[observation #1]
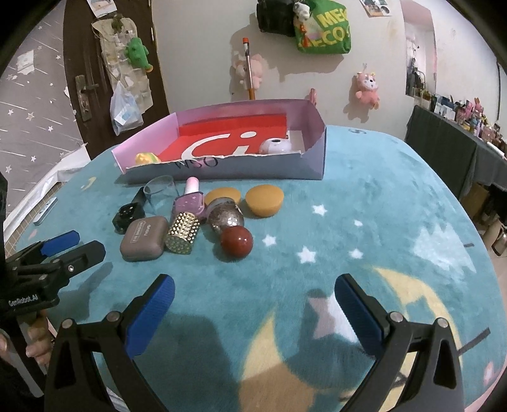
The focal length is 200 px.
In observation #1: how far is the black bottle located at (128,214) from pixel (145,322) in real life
0.160 meters
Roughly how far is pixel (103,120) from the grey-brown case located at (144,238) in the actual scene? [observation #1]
1.028 meters
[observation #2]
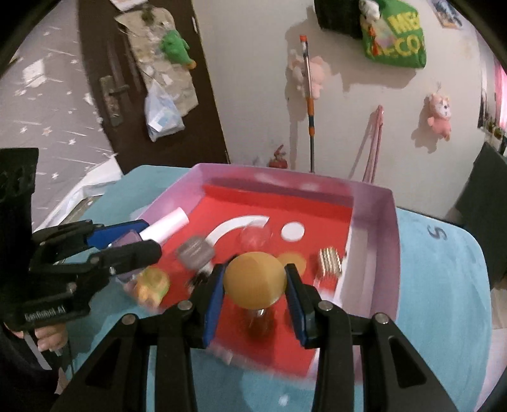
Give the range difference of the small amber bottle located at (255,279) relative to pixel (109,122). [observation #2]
-0.499 meters
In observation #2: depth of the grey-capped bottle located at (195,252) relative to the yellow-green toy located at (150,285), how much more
0.055 meters
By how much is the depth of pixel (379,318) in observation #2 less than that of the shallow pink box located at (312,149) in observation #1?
0.136 meters
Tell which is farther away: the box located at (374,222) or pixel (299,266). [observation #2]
the box located at (374,222)
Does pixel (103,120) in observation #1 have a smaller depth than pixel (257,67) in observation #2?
yes
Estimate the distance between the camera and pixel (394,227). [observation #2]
0.167 meters
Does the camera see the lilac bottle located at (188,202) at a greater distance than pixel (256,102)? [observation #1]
no
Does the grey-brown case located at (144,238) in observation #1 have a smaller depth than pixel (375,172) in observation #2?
yes
